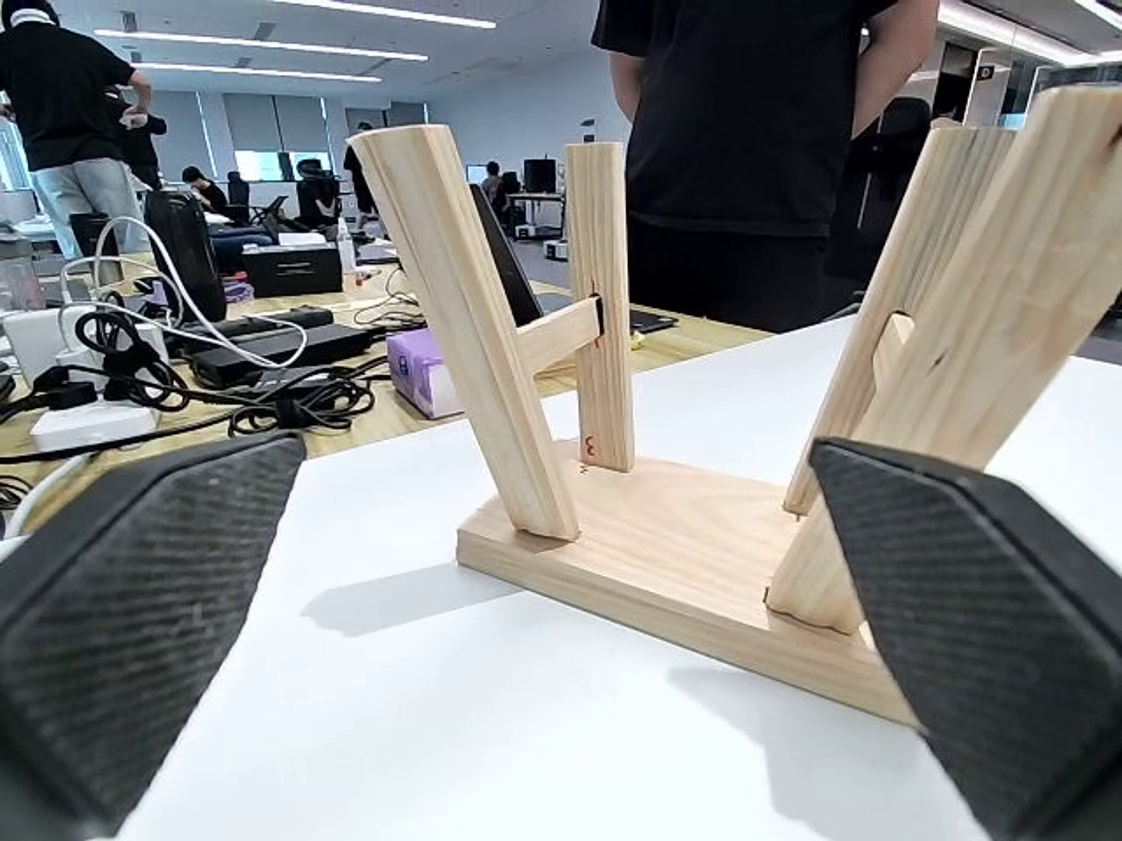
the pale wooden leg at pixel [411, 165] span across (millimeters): 36
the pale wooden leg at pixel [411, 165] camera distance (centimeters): 19
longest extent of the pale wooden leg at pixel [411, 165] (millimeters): 201
